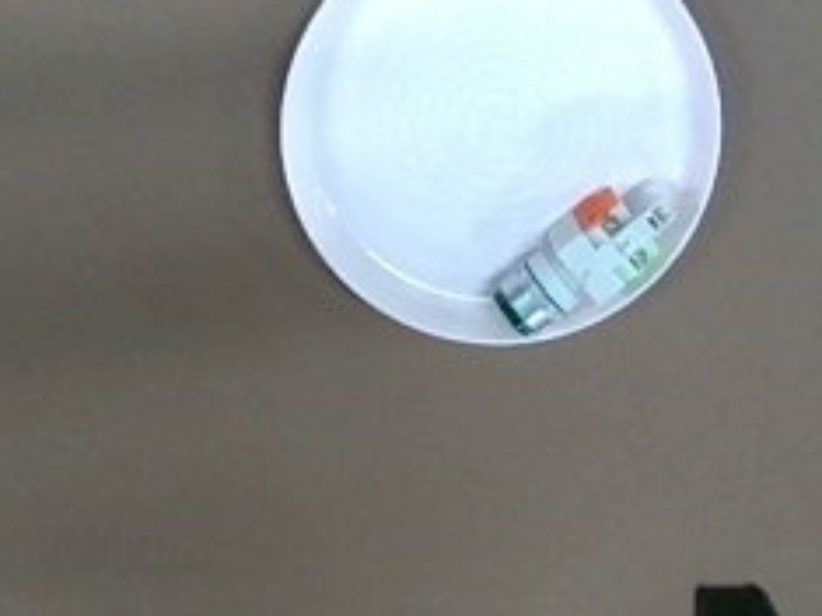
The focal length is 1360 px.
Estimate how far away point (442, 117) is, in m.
0.579
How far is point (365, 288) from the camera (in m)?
0.582
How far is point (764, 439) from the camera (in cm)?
60.6
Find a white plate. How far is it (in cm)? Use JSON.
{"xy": [466, 117], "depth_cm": 57.9}
